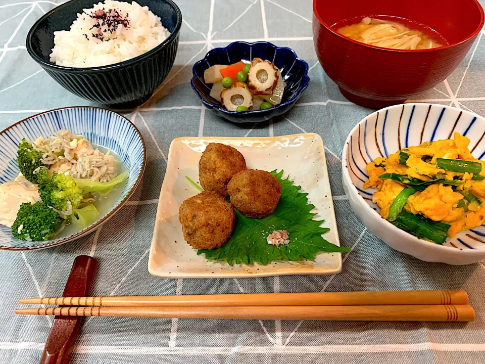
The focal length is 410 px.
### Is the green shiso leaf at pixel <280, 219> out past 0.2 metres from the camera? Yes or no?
yes

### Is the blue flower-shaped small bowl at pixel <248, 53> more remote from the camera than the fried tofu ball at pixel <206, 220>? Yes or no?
yes

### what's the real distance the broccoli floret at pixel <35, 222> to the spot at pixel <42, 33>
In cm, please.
15.7

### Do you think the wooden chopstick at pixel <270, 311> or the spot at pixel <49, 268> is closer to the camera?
wooden chopstick at pixel <270, 311>

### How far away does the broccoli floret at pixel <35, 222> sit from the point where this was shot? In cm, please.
22.5

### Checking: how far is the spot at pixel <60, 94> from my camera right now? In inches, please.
13.8

